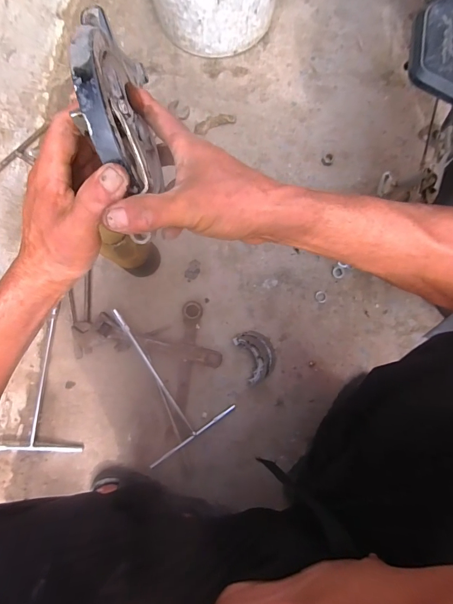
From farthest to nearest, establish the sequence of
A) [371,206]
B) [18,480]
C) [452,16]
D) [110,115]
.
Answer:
[18,480], [452,16], [371,206], [110,115]

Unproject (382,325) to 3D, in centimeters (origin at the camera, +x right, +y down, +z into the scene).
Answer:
(33.3, 5.1, 68.2)

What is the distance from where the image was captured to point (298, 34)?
755 mm

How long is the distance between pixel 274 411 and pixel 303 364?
11.1cm

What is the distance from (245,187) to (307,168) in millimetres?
554

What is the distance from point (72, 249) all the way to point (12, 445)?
0.58 meters

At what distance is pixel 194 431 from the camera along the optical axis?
0.64 m

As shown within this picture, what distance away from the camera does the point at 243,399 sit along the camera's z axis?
657mm

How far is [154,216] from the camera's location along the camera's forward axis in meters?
0.22

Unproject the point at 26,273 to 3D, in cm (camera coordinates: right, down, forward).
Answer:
(-15.6, -2.2, 26.0)

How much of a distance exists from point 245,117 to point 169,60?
0.22 m

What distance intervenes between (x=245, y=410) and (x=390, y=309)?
1.235ft

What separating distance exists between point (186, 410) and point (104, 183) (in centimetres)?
52.8

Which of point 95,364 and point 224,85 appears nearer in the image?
point 95,364

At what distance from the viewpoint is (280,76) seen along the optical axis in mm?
743

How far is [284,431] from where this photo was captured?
2.119ft

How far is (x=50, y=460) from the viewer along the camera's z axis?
647 mm

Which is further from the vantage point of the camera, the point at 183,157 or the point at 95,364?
the point at 95,364

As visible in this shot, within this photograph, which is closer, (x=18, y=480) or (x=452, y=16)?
(x=452, y=16)

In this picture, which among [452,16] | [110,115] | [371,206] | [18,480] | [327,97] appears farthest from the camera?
[327,97]

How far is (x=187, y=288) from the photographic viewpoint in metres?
0.69

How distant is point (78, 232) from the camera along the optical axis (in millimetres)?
235

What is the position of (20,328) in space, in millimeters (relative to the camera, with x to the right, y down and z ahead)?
(-170, 22, 276)
